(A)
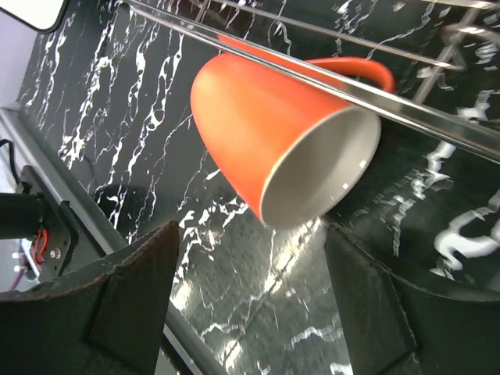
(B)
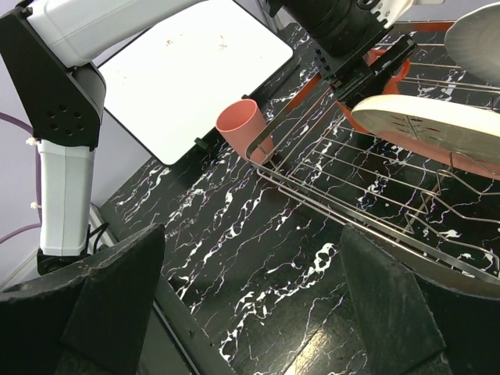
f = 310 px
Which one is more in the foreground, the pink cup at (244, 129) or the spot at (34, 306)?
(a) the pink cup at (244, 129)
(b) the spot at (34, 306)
b
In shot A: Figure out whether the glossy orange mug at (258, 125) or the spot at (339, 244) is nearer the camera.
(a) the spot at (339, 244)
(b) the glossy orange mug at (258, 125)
a
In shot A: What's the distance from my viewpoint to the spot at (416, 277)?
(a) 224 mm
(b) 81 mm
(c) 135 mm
b
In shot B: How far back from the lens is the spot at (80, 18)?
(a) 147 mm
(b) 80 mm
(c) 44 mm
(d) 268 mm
d
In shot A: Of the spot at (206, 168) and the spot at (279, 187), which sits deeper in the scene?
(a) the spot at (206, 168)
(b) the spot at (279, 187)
a
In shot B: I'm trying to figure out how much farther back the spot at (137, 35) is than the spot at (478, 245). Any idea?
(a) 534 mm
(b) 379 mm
b
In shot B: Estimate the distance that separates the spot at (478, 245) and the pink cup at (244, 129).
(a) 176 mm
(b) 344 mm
b
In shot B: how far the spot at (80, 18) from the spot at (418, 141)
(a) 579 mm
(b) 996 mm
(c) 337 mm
c
